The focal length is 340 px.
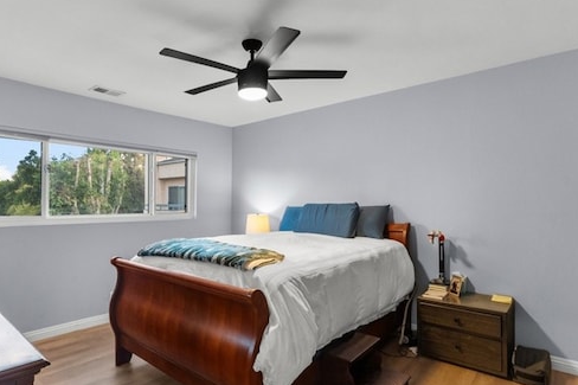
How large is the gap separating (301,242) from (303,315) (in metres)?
1.23

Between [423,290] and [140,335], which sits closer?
[140,335]

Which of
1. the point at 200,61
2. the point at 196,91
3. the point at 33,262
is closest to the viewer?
the point at 200,61

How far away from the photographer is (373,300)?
8.24 feet

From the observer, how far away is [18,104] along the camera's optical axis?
9.44ft

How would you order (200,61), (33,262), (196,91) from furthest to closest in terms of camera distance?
(33,262), (196,91), (200,61)

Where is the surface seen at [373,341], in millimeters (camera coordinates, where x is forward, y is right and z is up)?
(2122, 503, -903)

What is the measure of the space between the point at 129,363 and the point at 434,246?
2741 millimetres

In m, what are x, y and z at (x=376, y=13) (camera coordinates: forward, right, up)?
(2.07, 0.50, 1.04)

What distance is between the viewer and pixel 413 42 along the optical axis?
2451 mm

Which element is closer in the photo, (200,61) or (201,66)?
(200,61)

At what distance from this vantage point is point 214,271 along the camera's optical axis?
198 cm

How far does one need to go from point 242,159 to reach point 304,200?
1.22 meters

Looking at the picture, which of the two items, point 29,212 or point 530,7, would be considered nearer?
point 530,7

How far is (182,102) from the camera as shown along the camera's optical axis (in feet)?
12.0

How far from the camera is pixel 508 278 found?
289 centimetres

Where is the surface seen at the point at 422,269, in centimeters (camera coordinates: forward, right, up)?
(327, 121, -71)

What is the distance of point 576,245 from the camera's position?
265 centimetres

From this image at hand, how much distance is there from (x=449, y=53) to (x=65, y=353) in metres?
3.81

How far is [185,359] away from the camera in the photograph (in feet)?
6.40

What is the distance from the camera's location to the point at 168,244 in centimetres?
244

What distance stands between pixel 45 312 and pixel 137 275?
4.66 ft

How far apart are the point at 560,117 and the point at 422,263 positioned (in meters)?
1.53
